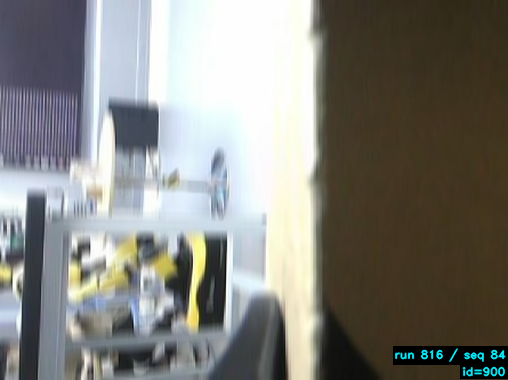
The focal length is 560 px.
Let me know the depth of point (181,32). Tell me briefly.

Around 4.13 m.

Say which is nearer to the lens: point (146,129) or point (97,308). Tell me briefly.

Point (97,308) is closest.

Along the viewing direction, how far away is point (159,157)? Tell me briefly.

It's roughly 4.54 m from the lens.

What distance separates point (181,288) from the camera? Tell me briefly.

It's roughly 3.43 m from the lens.

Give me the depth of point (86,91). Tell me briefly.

4.69 m or so.

